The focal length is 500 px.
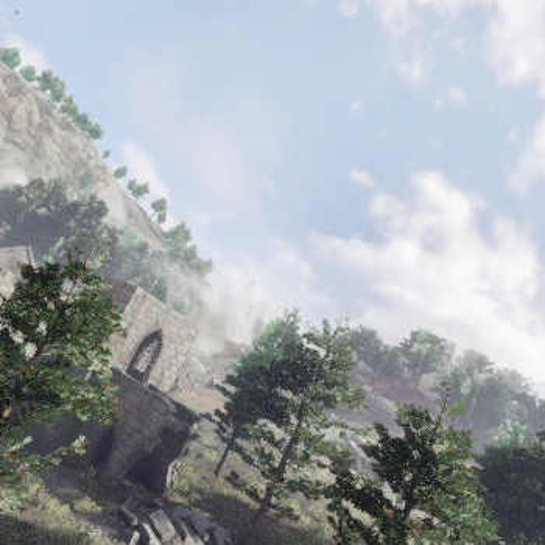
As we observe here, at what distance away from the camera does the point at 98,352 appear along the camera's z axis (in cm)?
1665

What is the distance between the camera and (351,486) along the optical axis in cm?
1708

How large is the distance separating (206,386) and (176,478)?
43.0 metres

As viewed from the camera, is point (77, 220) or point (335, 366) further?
point (77, 220)

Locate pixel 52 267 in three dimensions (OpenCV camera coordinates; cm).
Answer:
(-729, -22, 1585)

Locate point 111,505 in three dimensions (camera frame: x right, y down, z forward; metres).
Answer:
(-7.39, 10.23, 23.49)

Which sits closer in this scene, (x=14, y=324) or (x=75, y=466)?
(x=14, y=324)

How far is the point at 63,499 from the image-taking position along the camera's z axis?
22.8 meters

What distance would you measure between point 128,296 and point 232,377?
8761 millimetres

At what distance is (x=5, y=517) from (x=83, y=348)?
8582mm

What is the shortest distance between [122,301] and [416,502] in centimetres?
1951

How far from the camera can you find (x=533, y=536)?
86.3 feet

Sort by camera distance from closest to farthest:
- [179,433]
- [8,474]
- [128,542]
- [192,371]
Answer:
1. [8,474]
2. [128,542]
3. [179,433]
4. [192,371]

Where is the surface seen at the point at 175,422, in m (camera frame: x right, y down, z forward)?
(-5.05, 7.33, 25.98)

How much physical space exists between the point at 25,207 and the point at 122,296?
37.4 m

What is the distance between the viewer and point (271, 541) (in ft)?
89.5

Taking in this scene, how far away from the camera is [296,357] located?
25394mm

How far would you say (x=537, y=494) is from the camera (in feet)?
76.6

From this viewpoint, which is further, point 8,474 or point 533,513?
point 533,513

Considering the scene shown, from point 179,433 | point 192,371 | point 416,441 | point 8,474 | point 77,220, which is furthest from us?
point 192,371

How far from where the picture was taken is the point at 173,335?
105 ft

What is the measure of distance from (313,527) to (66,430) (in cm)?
1496

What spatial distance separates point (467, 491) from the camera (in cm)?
1692
